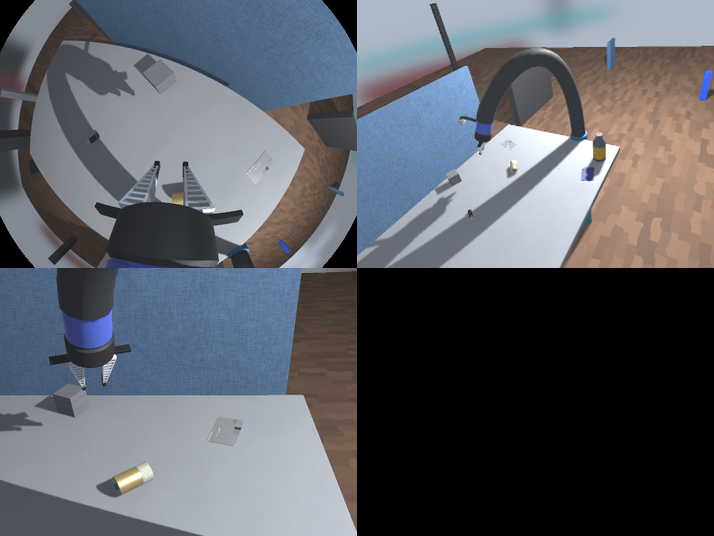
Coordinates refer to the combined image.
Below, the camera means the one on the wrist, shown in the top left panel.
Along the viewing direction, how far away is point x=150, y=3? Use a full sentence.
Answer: Point x=150, y=3 appears at a camera distance of 255 mm.
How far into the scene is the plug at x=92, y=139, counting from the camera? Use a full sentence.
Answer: In camera coordinates, the plug at x=92, y=139 has a depth of 286 mm.
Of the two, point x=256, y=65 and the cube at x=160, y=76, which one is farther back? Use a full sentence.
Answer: Of point x=256, y=65 and the cube at x=160, y=76, the one with the larger depth is point x=256, y=65.
